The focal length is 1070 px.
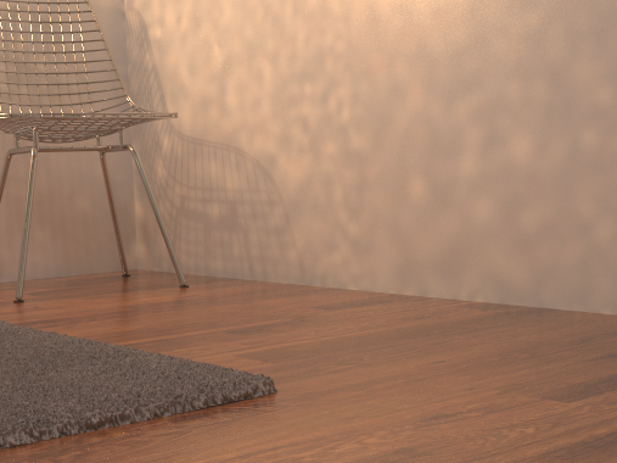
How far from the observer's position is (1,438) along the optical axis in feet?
3.96

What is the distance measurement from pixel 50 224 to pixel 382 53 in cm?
127

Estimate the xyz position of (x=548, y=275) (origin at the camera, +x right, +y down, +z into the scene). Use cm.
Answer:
(50, 9, 223)

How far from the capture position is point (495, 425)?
124 centimetres

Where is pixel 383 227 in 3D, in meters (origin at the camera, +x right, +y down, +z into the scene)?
(0.18, -0.01, 2.60)

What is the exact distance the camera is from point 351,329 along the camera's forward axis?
6.66 feet

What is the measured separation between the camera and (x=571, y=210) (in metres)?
2.18

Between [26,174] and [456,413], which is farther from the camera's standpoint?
[26,174]

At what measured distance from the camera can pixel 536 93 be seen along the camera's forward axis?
2.23 metres

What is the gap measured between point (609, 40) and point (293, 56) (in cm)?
95

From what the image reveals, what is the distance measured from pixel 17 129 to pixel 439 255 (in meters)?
1.18

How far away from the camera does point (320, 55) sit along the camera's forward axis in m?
2.74

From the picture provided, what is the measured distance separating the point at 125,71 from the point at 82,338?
1723 mm

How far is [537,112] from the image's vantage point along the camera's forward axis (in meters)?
2.23

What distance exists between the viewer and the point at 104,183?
3.40 metres

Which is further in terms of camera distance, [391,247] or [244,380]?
[391,247]

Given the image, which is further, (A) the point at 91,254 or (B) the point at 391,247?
(A) the point at 91,254

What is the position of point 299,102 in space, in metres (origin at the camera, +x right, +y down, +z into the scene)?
(-0.02, -0.33, 2.81)

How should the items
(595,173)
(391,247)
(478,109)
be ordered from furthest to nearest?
(391,247), (478,109), (595,173)

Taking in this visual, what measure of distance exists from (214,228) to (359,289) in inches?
24.9

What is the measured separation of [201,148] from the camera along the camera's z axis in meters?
3.17

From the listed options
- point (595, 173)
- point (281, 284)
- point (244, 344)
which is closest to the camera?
point (244, 344)

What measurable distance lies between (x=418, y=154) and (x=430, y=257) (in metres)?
0.24
